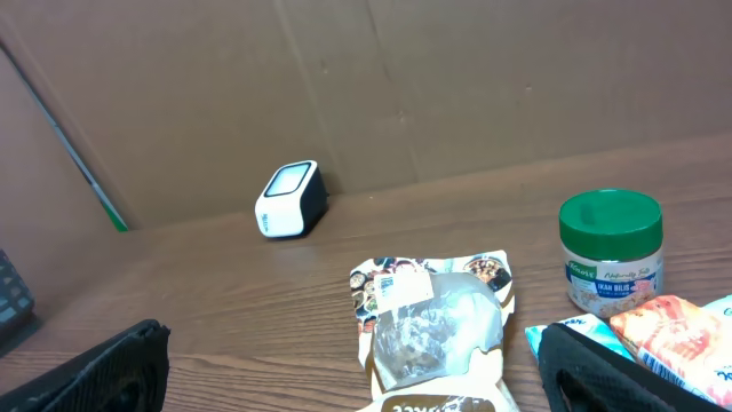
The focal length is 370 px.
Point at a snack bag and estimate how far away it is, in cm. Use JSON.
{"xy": [432, 303], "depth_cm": 29.4}
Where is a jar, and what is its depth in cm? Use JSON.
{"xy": [611, 218], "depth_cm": 26.7}
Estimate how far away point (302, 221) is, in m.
0.580
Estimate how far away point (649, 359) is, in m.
0.238
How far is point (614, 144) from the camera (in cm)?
52.1
